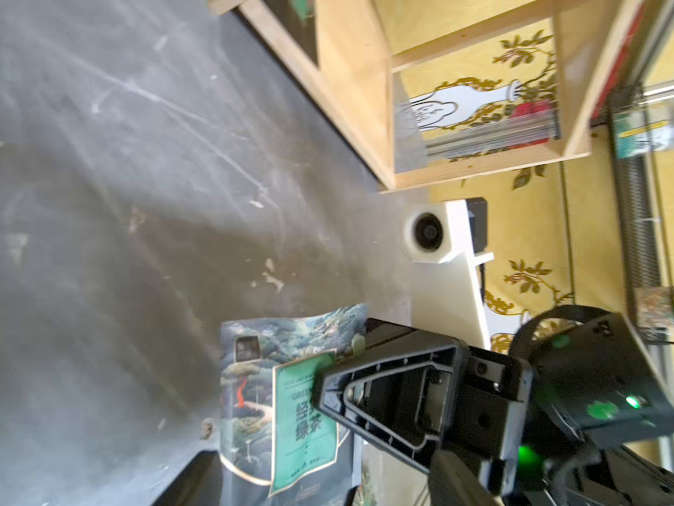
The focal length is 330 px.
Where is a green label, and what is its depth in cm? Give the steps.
Position in the image: (305, 430)
Opposite edges: (303, 475), (307, 358)
Size in pixels = √((307 - 303)² + (475 - 358)²) = 117 px
Actual size ≈ 4.9 cm
Distance from the camera = focal length × actual size / size in pixels = 330 × 4.9 / 117 = 13.8 cm
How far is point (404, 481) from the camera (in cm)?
51.0
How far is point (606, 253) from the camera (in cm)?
66.5
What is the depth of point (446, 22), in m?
0.55
